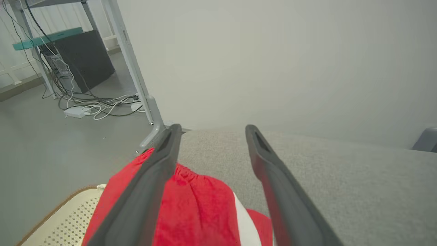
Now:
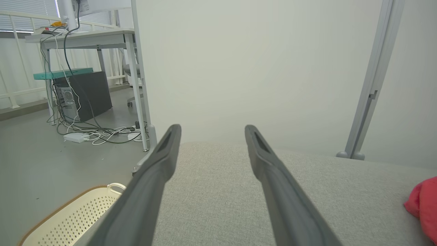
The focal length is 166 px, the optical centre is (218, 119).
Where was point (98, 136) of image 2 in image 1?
[99, 109]
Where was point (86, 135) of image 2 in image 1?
[87, 109]
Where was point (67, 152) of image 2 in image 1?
[68, 130]
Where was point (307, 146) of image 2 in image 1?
[377, 119]
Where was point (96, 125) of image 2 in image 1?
[95, 95]
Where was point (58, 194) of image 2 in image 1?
[59, 184]
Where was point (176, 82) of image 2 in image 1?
[170, 30]
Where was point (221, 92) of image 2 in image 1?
[241, 40]
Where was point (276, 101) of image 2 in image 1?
[336, 48]
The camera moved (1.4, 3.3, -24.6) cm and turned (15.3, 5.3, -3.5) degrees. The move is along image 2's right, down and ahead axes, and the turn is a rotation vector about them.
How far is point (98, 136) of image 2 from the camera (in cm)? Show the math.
Same point in image 1: (99, 109)
Lens distortion: small
With the camera's turn undone = (99, 109) rotated by (-15.3, -5.3, 3.5) degrees = (72, 146)
Disparity in x = 72 - 98 = -26 px
Pixels from centre = 72 - 218 = -146 px
Depth = (focal length * move right - pixels from centre * move ahead) / disparity = (166 * 1.4 - (-146) * (-24.6)) / (-26) = (232.4 - 3591.6) / (-26) = -3359.2 / (-26) = 129.2 cm
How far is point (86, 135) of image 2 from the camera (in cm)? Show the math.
Same point in image 1: (87, 109)
Lens distortion: small
With the camera's turn undone = (87, 109) rotated by (-15.3, -5.3, 3.5) degrees = (57, 145)
Disparity in x = 57 - 86 = -29 px
Pixels from centre = 57 - 218 = -161 px
Depth = (focal length * move right - pixels from centre * move ahead) / disparity = (166 * 1.4 - (-161) * (-24.6)) / (-29) = (232.4 - 3960.6) / (-29) = -3728.2 / (-29) = 128.6 cm
